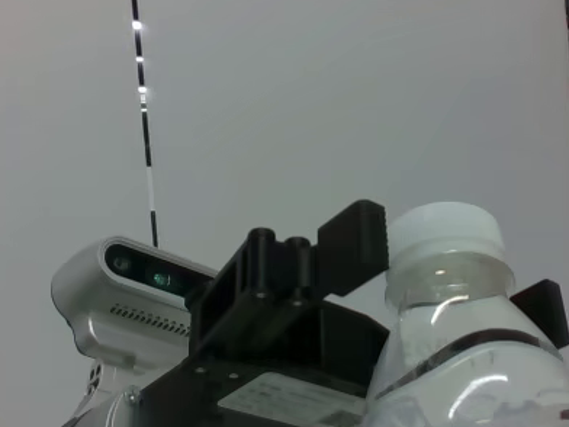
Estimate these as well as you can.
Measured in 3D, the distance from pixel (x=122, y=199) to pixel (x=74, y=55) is 12.8 cm.
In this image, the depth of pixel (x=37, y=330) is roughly 74.4 cm.
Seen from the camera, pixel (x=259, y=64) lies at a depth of 78.2 cm.
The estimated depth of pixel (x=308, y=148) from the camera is 78.8 cm.
